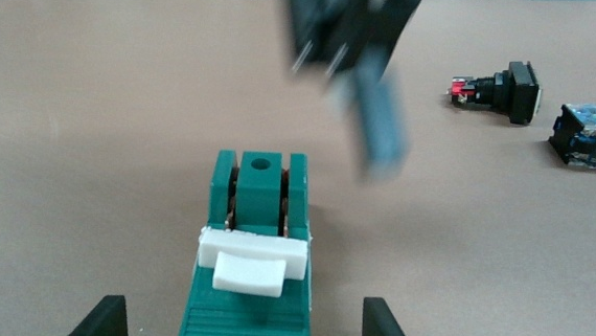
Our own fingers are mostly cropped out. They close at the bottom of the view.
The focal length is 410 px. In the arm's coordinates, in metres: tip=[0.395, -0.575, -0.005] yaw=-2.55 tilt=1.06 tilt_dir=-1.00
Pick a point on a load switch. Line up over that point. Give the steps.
Load switch: pixel (246, 314)
Where the gripper would land: (244, 320)
Error right in the picture ≈ 0.002 m
Error up in the picture ≈ -0.017 m
Picture right, in the arm's axes = (cos(yaw), sin(yaw)) = (cos(-2.55), sin(-2.55)) = (-0.830, -0.558)
Picture up, in the arm's axes = (-sin(yaw), cos(yaw)) = (0.558, -0.830)
Move = error right * picture right + error up * picture up = 0.002 * (-0.830, -0.558) + (-0.017) * (0.558, -0.830) = (-0.011, 0.013) m
Goal = tip + move = (0.395, -0.575) + (-0.011, 0.013) = (0.384, -0.562) m
Distance to move = sqrt((-0.011)^2 + 0.013^2) = 0.017 m
Lined up to begin with (within 0.02 m)? 0.017 < 0.02, so yes
